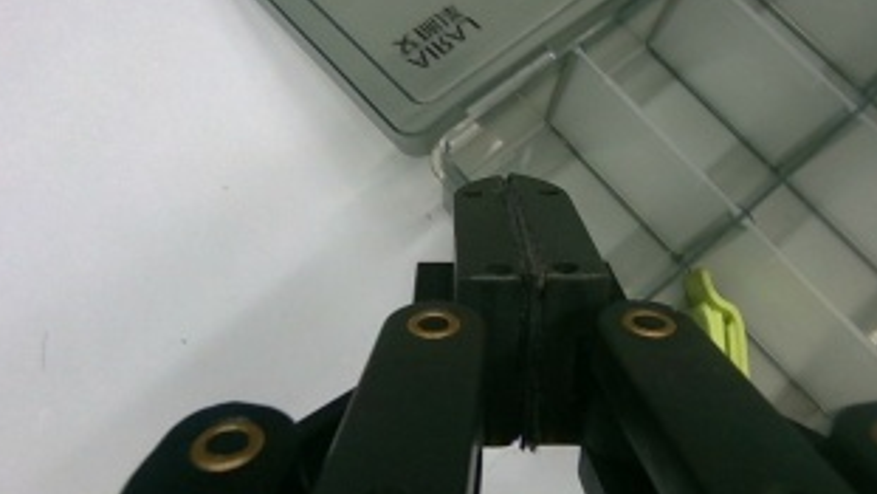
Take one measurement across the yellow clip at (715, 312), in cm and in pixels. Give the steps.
Physical size ≈ 2.7 cm
Opposite edges: (688, 278), (745, 351)
Apparent size = sqrt((745 - 688)^2 + (351 - 278)^2) = 93 px
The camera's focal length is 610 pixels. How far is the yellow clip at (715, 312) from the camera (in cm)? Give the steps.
Distance = focal length * physical size / apparent size = 610 * 2.7 / 93 = 17.7 cm
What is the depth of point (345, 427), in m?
0.060
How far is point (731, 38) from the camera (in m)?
0.185
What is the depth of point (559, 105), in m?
0.191
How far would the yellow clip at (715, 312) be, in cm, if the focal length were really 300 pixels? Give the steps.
Distance = focal length * physical size / apparent size = 300 * 2.7 / 93 = 8.7 cm
